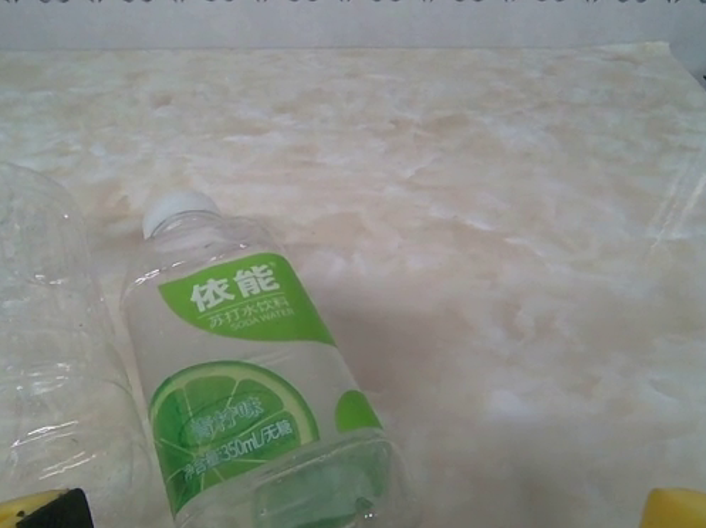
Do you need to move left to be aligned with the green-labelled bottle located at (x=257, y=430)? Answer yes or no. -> yes
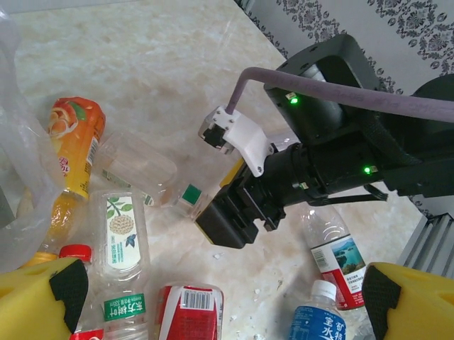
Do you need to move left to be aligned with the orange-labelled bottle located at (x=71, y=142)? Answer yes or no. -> yes
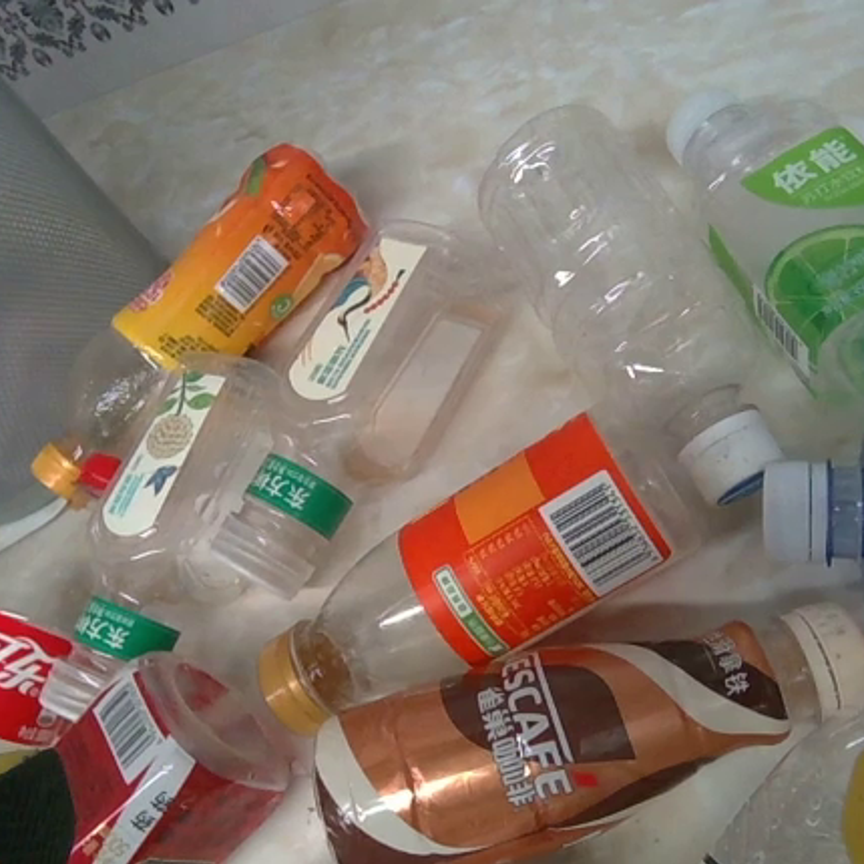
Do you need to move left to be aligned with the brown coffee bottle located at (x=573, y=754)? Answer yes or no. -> no
